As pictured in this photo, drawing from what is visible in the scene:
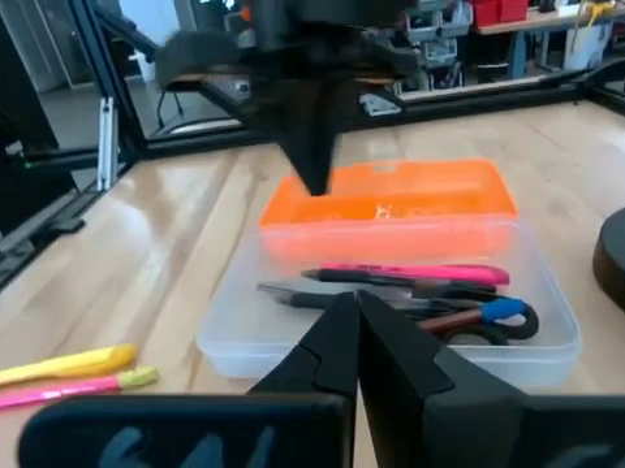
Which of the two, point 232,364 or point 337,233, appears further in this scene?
point 337,233

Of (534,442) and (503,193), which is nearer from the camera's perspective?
(534,442)

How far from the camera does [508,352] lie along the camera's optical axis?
0.699 ft

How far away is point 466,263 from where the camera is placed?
322 millimetres

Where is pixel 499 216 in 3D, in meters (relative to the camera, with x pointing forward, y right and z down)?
(0.314, 0.140, -0.013)

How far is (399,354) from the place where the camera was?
70 millimetres

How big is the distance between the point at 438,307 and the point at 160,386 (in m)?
0.19

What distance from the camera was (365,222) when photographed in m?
0.34

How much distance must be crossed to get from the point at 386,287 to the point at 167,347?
0.16 meters

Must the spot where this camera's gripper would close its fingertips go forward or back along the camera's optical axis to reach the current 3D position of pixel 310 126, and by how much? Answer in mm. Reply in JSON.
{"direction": "forward", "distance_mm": 158}

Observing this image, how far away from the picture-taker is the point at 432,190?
0.43 meters

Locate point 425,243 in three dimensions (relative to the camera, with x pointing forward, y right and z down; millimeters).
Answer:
(329, 88, 8)

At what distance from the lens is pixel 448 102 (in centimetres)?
67.1

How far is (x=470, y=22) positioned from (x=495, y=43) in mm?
435

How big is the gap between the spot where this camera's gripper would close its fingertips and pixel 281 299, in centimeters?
21.4

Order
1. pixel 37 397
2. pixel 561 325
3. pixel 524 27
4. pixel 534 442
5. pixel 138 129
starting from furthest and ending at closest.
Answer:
pixel 524 27
pixel 138 129
pixel 37 397
pixel 561 325
pixel 534 442

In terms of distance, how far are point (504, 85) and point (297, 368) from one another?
80.6 cm

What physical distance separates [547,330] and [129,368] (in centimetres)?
27.3

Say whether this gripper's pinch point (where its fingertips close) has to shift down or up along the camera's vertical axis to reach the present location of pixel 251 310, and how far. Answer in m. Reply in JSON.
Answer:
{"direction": "down", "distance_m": 0.038}

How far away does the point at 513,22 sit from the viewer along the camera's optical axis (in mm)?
2024

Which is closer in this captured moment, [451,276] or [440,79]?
[451,276]

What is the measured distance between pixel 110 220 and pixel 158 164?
0.19m

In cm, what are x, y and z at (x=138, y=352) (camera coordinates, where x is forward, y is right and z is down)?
(30.1, -12.5, 8.6)

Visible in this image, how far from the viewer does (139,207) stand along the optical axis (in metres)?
0.53

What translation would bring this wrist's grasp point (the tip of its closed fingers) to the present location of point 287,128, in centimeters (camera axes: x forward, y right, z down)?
(16.5, -2.7, -8.8)

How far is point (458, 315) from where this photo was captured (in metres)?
0.26

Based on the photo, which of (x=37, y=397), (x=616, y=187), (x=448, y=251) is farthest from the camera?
(x=616, y=187)
